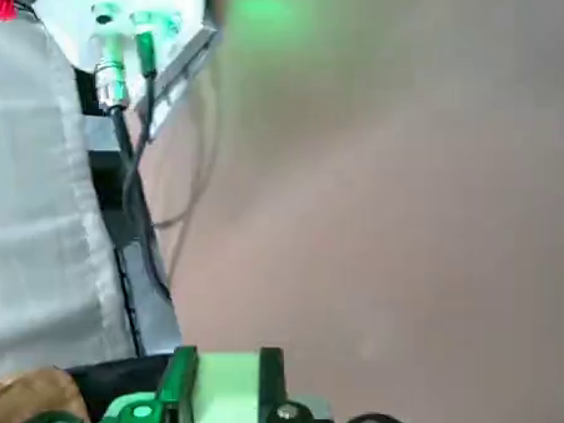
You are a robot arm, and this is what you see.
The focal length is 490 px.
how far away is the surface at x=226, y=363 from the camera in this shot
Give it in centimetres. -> 14.4 centimetres
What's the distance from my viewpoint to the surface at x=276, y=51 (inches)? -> 12.5 inches
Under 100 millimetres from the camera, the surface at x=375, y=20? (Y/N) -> N
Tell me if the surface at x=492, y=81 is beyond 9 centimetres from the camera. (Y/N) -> Y
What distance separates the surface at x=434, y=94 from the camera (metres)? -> 0.229 metres
